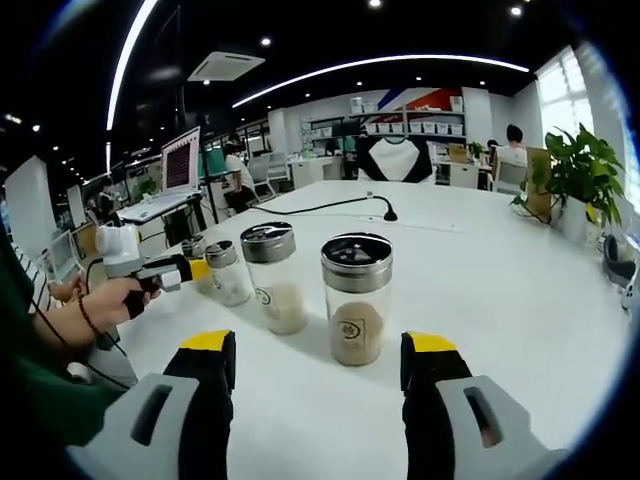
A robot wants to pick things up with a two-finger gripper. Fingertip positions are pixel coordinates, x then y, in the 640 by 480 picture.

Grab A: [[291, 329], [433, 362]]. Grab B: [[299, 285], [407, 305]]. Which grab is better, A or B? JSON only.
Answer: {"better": "B", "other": "misses"}

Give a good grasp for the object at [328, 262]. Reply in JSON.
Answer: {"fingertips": [[312, 281], [403, 279]]}

